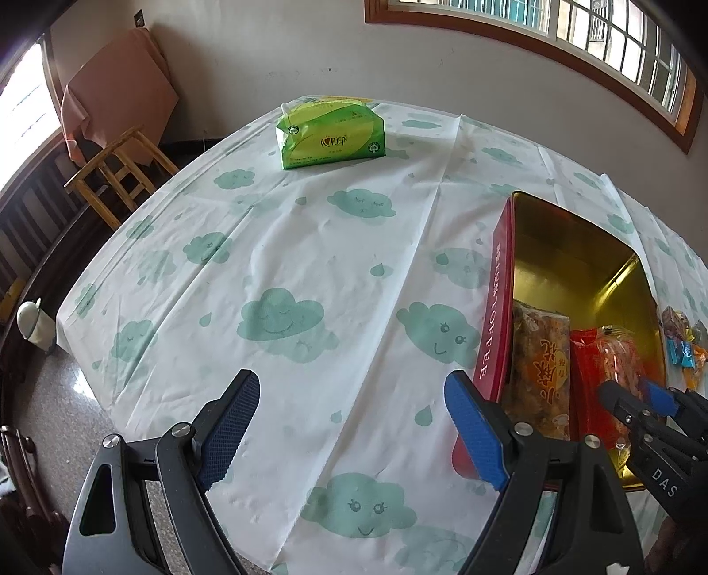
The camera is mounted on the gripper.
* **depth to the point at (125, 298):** 22.2 cm.
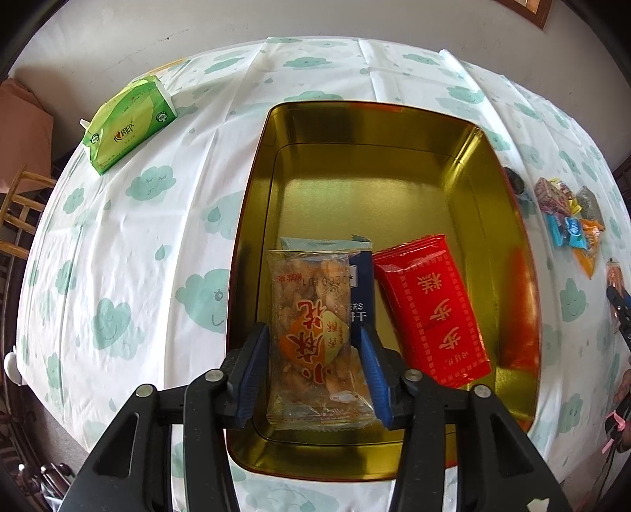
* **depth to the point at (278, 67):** 25.9 cm.
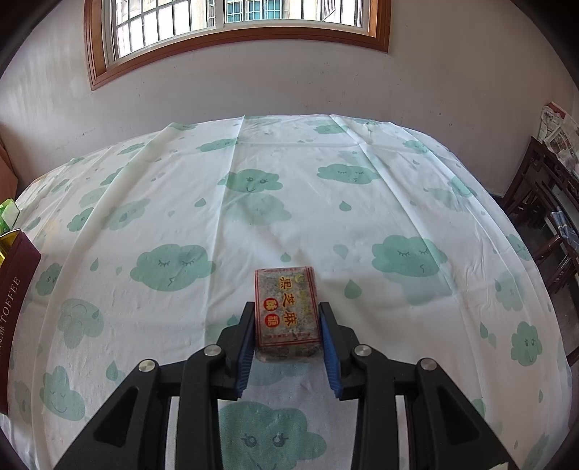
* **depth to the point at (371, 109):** 89.0 cm.
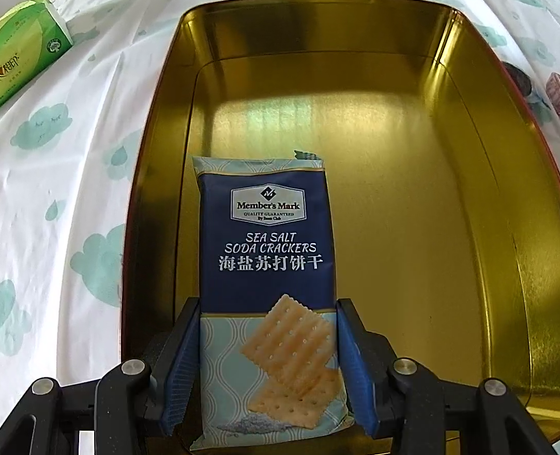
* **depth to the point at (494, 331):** 12.7 cm.
